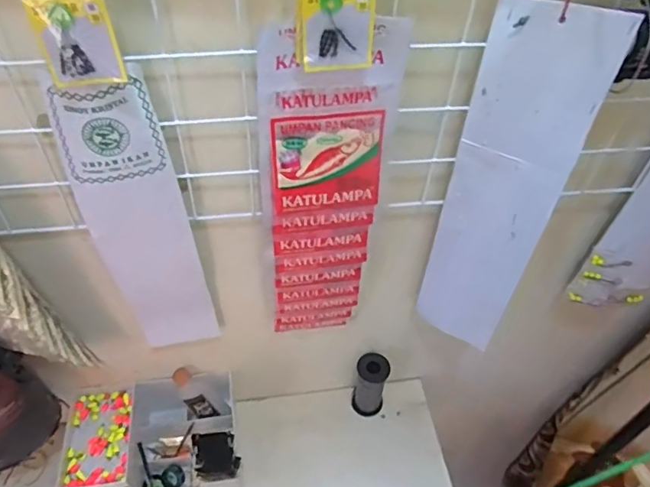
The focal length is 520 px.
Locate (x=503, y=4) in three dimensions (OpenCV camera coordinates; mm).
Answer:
(135, -180, 396)

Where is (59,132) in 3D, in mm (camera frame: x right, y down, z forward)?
(-215, -90, 412)

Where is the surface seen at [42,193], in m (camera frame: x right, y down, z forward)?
(-0.260, -0.046, 0.470)

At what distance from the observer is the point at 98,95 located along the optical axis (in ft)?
1.256

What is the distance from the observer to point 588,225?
0.644m

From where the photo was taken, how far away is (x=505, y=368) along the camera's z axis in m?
0.945

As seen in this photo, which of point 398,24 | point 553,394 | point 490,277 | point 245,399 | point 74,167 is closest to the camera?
point 398,24

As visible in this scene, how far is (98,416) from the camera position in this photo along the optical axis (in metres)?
0.725

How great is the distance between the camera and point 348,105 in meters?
0.435

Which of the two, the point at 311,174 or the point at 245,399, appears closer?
the point at 311,174

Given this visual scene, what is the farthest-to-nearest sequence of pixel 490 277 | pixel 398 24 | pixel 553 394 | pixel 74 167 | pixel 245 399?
pixel 553 394 > pixel 245 399 > pixel 490 277 > pixel 74 167 > pixel 398 24

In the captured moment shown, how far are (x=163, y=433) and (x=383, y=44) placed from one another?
2.218ft

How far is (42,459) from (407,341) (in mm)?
576

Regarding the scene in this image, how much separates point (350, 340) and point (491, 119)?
1.391ft

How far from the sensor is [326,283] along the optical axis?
1.972 ft

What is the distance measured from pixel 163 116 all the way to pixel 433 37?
23.4 cm

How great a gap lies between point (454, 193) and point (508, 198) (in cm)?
5.2

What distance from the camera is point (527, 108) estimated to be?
1.446 feet

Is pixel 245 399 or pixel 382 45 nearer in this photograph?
pixel 382 45

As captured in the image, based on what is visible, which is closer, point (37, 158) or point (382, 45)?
point (382, 45)

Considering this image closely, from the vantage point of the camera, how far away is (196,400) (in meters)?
0.756

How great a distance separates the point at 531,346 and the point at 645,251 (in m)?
0.316

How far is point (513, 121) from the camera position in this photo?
17.85 inches
